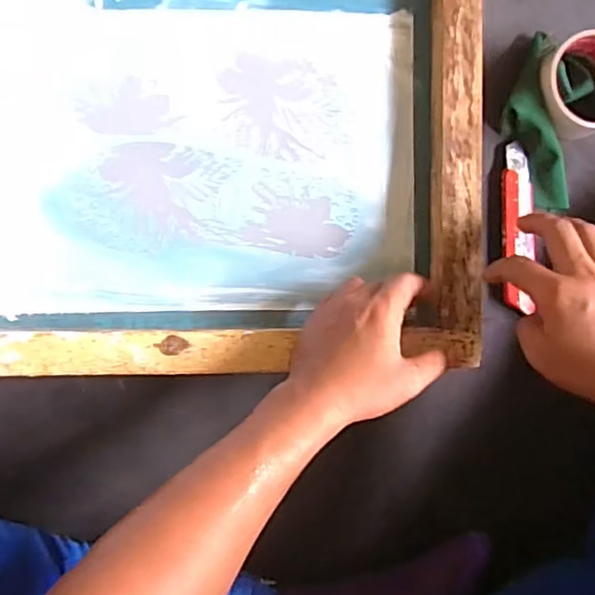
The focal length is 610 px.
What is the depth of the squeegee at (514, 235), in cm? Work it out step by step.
Edges: (519, 146), (518, 313)
Actual size ≈ 15.2 cm
Size in the image = √((519 - 518)² + (313 - 146)²) = 167 px
Depth = focal length · actual size / size in the image = 610 · 15.2 / 167 = 55.5 cm
